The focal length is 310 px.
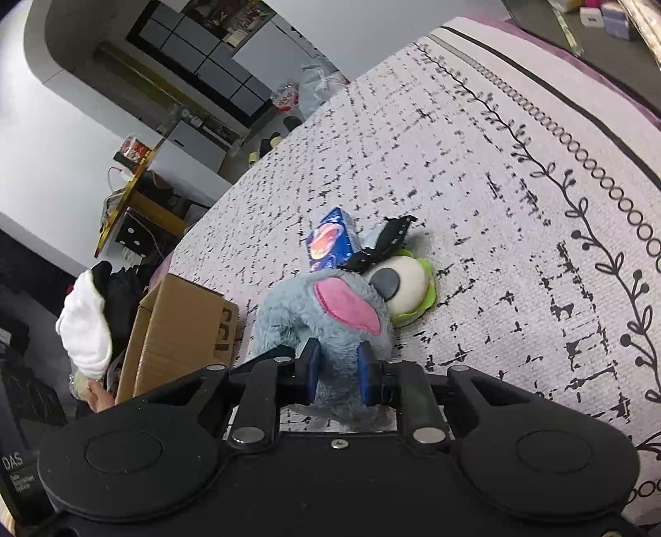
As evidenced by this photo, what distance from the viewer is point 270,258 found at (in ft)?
1.292

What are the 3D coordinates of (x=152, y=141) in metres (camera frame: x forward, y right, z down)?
(1.589, -1.208, -0.842)

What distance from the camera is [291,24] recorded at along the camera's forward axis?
1055 millimetres

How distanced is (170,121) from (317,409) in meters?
3.483

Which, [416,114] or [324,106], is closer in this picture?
[416,114]

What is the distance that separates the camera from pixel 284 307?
159 mm

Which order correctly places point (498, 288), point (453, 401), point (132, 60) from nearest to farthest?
point (453, 401) < point (498, 288) < point (132, 60)

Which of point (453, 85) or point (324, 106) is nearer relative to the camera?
point (453, 85)

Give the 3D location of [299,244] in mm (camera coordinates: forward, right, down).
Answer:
(365, -48, -33)

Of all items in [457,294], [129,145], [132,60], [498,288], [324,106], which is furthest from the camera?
[132,60]

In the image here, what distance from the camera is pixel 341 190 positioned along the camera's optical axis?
0.357 m

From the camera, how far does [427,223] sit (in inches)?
9.58

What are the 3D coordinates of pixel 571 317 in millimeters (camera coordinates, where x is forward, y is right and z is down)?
(128, 123, 24)

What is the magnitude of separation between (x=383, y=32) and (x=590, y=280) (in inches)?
58.32

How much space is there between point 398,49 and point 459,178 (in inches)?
53.84

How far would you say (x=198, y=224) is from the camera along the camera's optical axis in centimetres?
78.9

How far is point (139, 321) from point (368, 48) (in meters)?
1.447

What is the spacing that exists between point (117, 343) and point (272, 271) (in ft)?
2.626

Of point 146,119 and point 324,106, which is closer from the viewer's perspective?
point 324,106

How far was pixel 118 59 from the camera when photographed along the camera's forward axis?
2127mm

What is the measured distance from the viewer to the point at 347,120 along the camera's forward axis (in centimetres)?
43.9

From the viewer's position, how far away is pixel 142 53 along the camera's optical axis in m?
2.196

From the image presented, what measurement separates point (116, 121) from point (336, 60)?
143.0 centimetres
